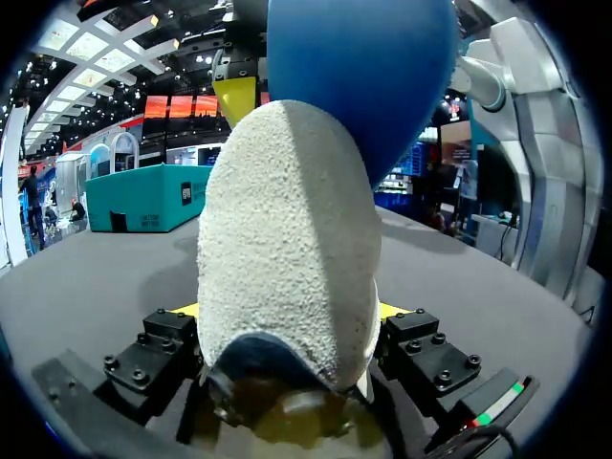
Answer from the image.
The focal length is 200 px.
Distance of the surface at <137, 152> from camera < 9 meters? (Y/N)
Y.
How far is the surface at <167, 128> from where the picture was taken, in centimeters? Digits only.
390.7
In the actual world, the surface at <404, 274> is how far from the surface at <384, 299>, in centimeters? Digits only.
6.6
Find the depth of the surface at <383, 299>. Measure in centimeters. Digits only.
17.0
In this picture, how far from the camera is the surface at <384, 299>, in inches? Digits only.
6.7
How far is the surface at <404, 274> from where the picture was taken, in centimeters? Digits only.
21.6
